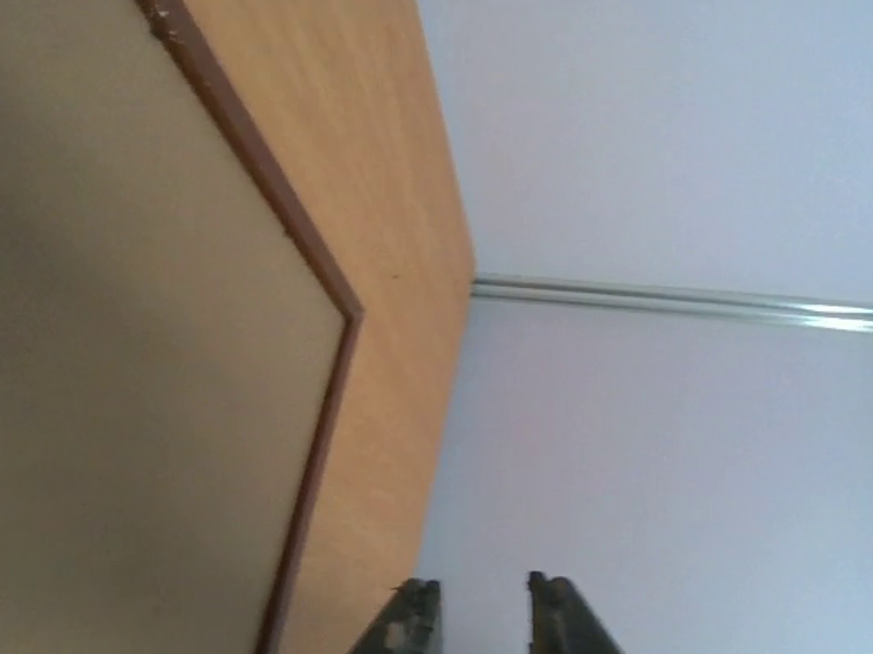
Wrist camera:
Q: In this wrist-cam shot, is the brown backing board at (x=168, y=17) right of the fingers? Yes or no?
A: no
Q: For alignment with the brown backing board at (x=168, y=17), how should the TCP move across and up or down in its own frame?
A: The gripper should go 128 millimetres to the left and 92 millimetres up.
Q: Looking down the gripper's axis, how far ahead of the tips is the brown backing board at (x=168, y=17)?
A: Something like 218 millimetres.
